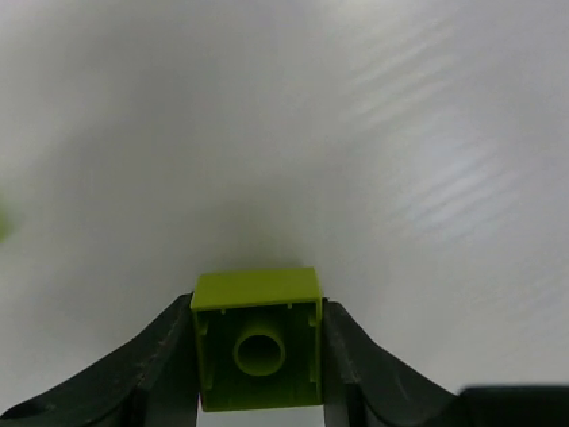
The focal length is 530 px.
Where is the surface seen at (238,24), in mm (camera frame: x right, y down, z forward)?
(-11, -45, 130)

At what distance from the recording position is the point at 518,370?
170 mm

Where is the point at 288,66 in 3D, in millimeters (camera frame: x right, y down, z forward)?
(1, -36, 134)

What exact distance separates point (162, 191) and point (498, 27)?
95 mm

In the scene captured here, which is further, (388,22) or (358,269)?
(358,269)

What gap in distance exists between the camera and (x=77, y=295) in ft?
0.51

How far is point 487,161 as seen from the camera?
0.14 meters

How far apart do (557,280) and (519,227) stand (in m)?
0.02

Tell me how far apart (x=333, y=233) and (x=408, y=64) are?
0.05 meters

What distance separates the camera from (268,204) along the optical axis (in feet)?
0.48

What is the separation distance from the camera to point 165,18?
0.423ft

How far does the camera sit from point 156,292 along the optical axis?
0.508 feet

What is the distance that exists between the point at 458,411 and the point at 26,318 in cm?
15.0

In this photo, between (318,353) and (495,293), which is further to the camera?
(495,293)

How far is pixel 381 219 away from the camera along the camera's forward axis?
14.9 cm

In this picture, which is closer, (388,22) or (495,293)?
(388,22)

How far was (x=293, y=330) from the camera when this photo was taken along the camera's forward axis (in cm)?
13.4

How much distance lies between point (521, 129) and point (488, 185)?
0.02m

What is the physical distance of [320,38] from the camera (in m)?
0.13

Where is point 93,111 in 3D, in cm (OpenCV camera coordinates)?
(-4.8, -2.6, 13.6)
